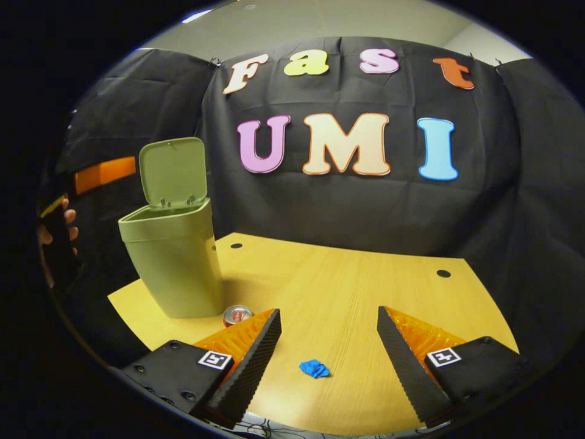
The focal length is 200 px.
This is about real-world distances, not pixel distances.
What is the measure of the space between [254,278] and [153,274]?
12.18 inches

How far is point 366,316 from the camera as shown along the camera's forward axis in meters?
0.366

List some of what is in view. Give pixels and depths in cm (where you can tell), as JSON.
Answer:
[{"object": "crumpled blue paper", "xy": [315, 368], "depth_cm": 23.5}, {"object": "bin", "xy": [175, 267], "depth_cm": 31.5}, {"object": "pop can", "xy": [237, 315]}, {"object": "wooden table", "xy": [365, 280], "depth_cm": 51.3}]

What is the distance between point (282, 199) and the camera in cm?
88.8

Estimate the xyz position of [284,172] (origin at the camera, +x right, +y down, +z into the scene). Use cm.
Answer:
(-3.7, -23.5, 86.1)

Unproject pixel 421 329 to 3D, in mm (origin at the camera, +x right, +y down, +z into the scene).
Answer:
(75, 74, 85)

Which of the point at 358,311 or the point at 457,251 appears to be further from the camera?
the point at 457,251

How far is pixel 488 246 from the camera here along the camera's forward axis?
1.681 feet

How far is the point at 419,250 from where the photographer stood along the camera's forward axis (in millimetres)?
664

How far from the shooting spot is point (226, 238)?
926 millimetres

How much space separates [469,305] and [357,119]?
821 millimetres

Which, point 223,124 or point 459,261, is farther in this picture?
point 223,124

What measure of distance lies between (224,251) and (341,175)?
0.569 m

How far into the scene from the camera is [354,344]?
28.8cm

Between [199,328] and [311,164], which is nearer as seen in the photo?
[199,328]

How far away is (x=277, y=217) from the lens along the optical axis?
3.009 ft

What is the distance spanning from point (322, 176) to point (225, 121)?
71.5cm

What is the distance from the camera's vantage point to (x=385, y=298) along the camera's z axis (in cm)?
42.2
